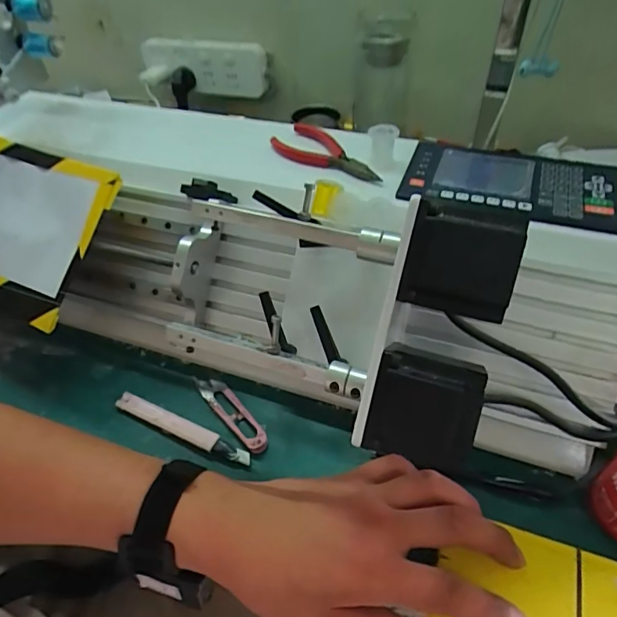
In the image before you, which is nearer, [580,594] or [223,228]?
[580,594]

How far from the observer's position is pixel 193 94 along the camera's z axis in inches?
29.61

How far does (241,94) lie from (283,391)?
53.3 cm

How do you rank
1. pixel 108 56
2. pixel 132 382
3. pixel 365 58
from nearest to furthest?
1. pixel 132 382
2. pixel 365 58
3. pixel 108 56

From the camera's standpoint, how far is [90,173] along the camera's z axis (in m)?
0.421

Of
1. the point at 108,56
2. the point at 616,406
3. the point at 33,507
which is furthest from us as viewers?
the point at 108,56

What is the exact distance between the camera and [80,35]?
79.3 cm

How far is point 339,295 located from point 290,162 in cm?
15.3

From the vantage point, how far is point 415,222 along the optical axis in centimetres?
24.9

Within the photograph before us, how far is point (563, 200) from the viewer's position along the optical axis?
0.383 m

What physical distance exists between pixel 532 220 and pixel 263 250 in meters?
0.214

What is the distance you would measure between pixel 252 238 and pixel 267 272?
0.106 feet

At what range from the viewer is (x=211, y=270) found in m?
0.420

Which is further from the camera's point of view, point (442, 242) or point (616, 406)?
point (616, 406)

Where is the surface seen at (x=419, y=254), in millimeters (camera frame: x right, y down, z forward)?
(58, -28, 252)

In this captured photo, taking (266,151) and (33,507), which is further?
(266,151)

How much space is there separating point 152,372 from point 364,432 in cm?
26.3

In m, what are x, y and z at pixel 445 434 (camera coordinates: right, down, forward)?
(0.073, 0.067, 0.255)

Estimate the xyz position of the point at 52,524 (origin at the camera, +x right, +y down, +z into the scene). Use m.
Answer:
(-0.160, 0.135, 0.300)

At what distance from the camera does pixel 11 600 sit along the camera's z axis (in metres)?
0.416

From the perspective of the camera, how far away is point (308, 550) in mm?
286

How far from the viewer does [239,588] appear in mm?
294

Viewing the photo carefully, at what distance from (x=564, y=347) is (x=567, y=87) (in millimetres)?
365
